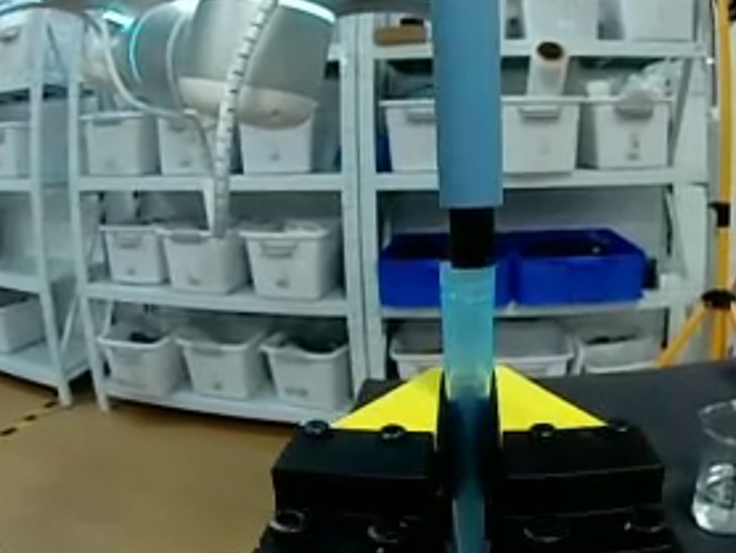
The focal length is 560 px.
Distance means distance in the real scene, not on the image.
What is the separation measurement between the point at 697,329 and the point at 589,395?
148.0 centimetres

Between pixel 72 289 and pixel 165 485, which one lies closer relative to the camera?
pixel 165 485

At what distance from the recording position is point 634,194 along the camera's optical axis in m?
2.10

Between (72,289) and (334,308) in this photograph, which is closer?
(334,308)

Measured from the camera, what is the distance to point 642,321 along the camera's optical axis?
2073mm

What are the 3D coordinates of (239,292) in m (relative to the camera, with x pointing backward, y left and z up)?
(-1.985, 0.463, -0.067)

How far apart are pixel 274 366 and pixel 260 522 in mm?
635

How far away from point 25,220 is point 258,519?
7.049 feet

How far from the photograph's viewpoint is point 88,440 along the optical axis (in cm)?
193.2

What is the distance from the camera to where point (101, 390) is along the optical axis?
7.162ft

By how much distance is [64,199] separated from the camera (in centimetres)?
255.5

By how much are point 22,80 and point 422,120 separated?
1734 mm

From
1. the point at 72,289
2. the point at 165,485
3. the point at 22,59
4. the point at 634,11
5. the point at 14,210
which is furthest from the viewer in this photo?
the point at 14,210

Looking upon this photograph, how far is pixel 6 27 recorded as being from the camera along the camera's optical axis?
1.93 m

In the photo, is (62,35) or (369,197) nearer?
(369,197)

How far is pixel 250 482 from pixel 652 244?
181.0 cm

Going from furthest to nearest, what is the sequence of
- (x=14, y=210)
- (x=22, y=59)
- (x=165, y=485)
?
(x=14, y=210)
(x=22, y=59)
(x=165, y=485)

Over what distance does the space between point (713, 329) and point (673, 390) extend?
128.3 centimetres

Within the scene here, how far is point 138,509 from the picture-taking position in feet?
5.08

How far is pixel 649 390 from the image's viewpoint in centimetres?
54.8

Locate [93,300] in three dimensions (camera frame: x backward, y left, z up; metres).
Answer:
(-2.263, 1.212, -0.151)

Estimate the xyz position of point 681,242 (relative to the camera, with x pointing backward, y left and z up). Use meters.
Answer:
(-2.002, -1.255, 0.104)

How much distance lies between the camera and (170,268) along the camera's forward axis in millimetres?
1998
